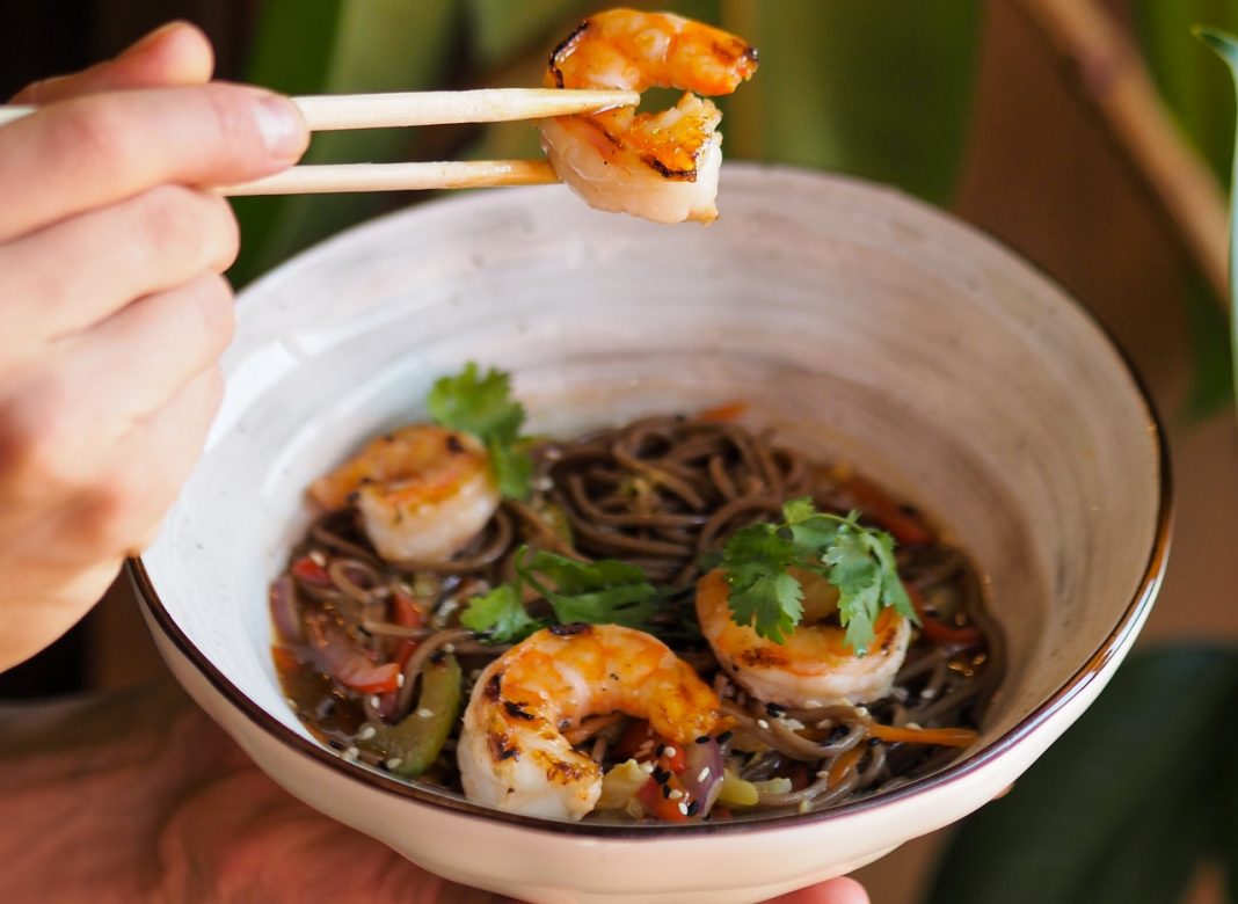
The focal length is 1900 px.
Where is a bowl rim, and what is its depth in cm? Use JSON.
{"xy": [734, 825], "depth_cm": 32.5}
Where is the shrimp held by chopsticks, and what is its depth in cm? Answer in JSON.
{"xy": [645, 140], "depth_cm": 36.3}
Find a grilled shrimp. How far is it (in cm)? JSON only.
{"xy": [559, 701], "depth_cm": 37.4}
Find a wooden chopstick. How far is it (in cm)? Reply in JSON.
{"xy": [400, 177], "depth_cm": 35.6}
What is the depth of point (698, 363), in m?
0.494
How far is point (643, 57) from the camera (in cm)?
37.1
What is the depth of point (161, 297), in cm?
31.4
